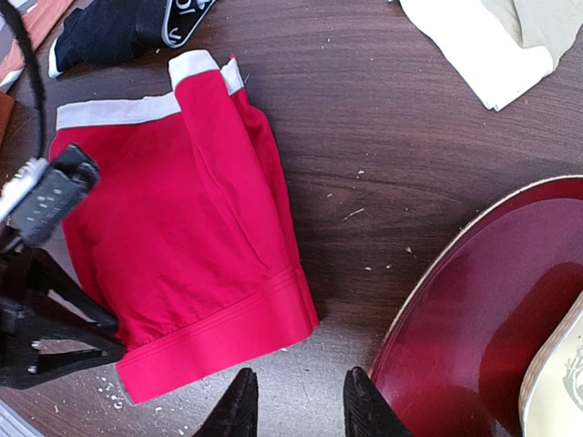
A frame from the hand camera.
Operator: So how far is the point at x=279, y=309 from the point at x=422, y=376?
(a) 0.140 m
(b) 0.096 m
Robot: (b) 0.096 m
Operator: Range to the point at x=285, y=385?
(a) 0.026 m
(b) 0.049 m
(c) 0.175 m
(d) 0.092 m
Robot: (c) 0.175 m
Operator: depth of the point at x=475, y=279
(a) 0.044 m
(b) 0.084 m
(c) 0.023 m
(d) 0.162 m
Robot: (d) 0.162 m
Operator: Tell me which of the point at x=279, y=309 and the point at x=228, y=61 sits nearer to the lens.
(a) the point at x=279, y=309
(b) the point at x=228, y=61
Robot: (a) the point at x=279, y=309
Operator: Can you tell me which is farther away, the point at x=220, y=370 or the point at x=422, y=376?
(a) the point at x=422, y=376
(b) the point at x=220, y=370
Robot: (b) the point at x=220, y=370
